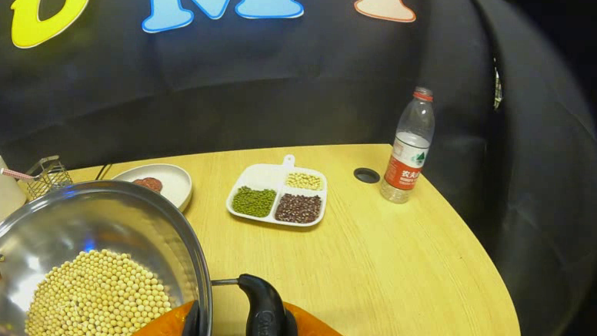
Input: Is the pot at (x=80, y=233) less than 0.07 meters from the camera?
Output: No.
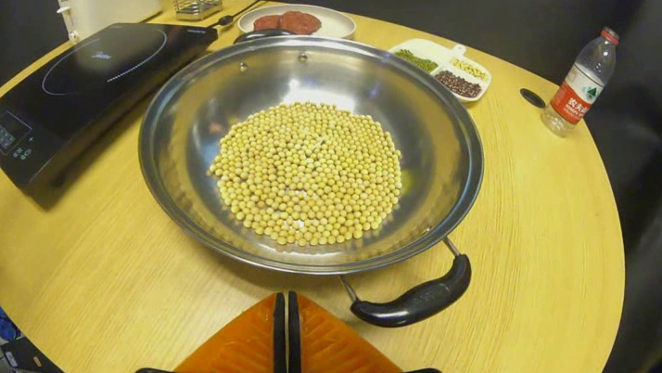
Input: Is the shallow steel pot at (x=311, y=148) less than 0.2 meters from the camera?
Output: No.
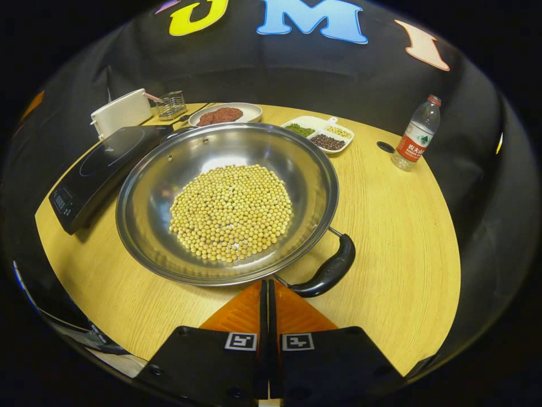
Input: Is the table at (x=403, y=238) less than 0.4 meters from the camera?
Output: Yes.
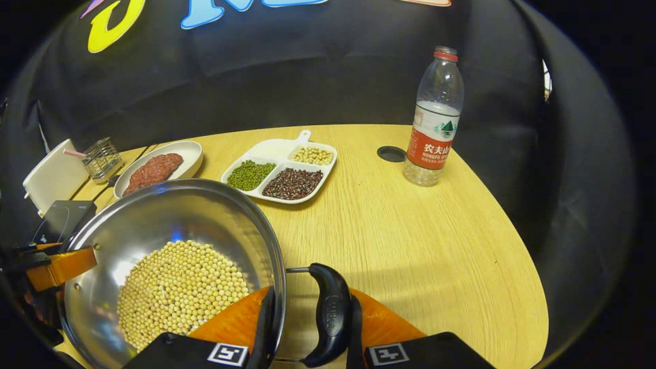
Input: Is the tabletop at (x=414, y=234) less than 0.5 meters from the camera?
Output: Yes.
